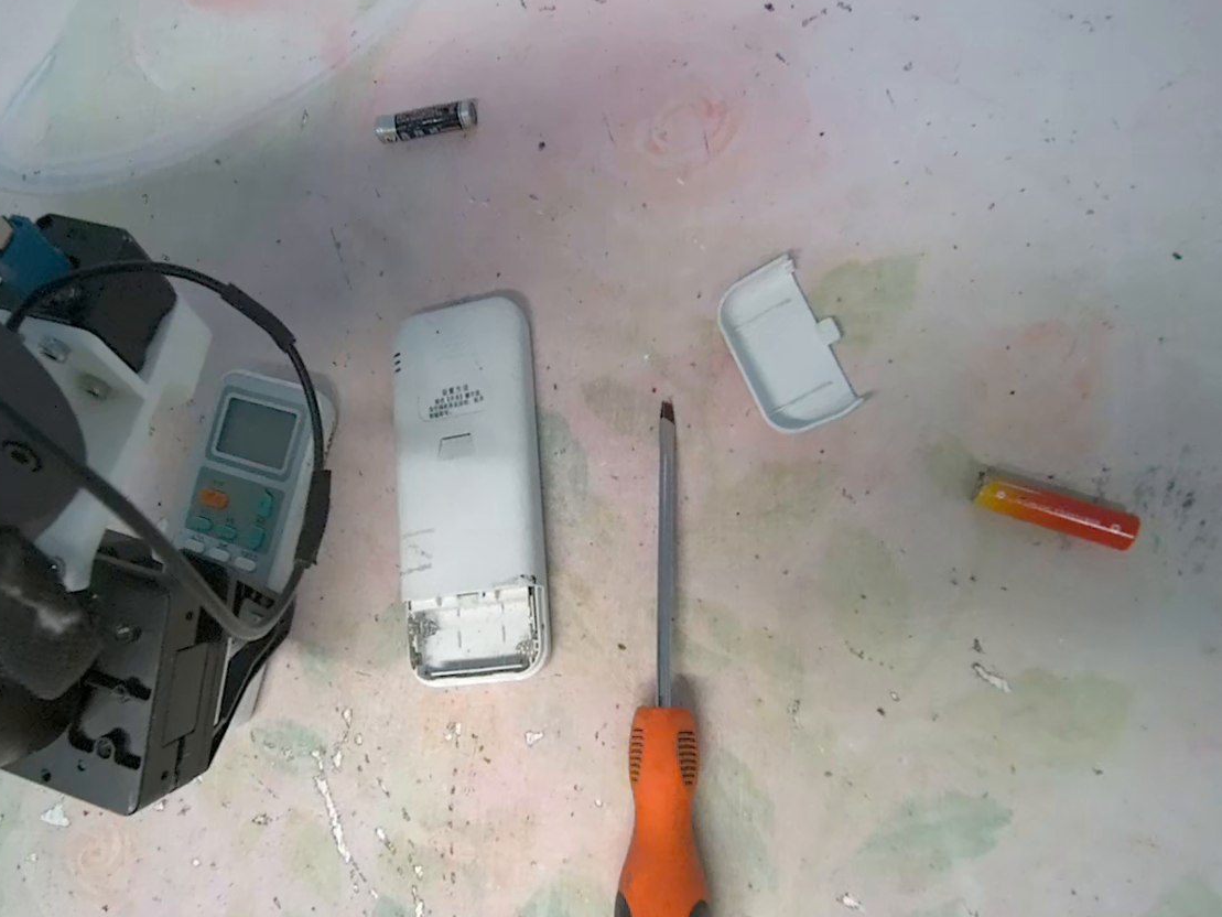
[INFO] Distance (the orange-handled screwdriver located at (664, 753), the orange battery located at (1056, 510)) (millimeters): 136
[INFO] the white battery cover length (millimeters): 57
